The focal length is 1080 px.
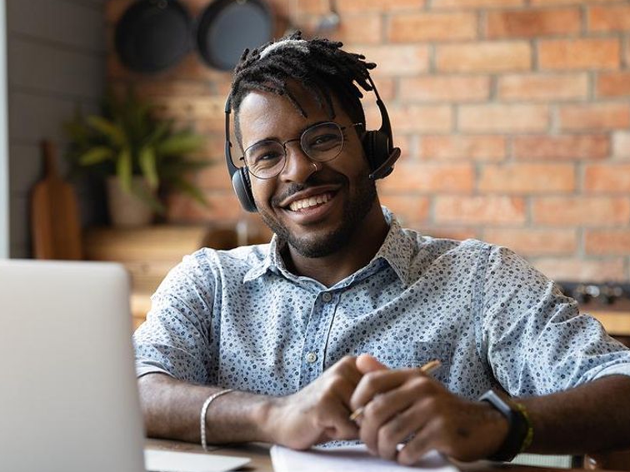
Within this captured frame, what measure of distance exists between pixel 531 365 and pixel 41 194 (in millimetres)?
1997

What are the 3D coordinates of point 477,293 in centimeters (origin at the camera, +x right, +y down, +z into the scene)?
(27, 10, 178)

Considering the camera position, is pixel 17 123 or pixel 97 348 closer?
pixel 97 348

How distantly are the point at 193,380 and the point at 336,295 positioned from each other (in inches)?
11.1

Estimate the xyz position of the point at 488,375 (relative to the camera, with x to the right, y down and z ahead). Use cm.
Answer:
(29, 23, 179)

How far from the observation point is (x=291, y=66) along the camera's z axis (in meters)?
1.85

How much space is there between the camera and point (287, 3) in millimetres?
3484

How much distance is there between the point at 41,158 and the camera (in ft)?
10.9

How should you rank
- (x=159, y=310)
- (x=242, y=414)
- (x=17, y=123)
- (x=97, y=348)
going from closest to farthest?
1. (x=97, y=348)
2. (x=242, y=414)
3. (x=159, y=310)
4. (x=17, y=123)

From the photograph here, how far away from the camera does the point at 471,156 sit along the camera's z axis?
3346 mm

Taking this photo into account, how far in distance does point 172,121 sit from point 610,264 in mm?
1461

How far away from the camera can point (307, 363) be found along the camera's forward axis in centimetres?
182

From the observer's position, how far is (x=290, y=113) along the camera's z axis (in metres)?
1.83

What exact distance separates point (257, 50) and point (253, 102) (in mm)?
121

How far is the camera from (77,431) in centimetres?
109

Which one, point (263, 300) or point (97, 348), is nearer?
point (97, 348)

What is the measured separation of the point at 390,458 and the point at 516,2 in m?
2.27

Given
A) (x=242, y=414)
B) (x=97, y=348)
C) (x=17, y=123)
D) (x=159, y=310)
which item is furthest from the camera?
(x=17, y=123)

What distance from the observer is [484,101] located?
332cm

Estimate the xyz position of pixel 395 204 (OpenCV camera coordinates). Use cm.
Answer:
(25, -10, 341)

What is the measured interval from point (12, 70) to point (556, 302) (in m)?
2.02

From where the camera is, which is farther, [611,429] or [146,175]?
[146,175]

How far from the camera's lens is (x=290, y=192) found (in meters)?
1.86
